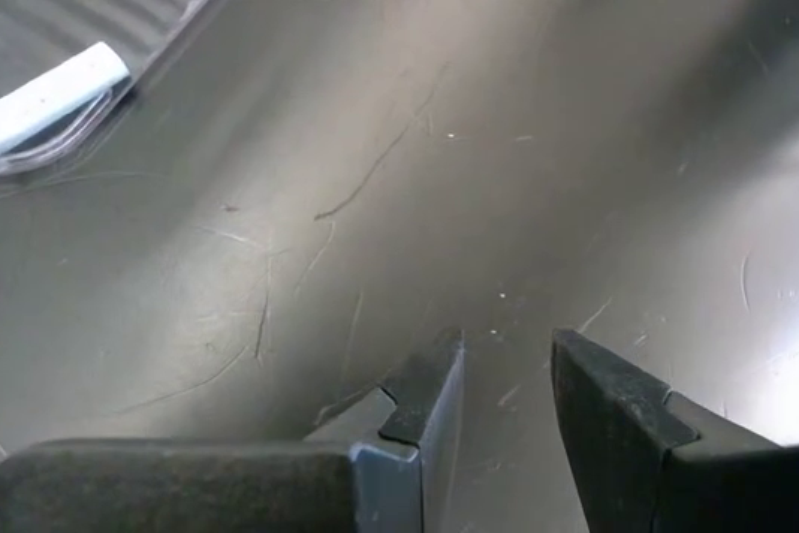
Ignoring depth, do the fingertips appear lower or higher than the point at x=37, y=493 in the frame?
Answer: higher
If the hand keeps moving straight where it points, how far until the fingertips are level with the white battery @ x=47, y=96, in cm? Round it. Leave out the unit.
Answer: 5
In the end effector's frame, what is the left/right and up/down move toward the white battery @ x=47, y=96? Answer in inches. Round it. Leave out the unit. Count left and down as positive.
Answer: 5, -2
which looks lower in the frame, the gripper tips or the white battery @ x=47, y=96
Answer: the gripper tips
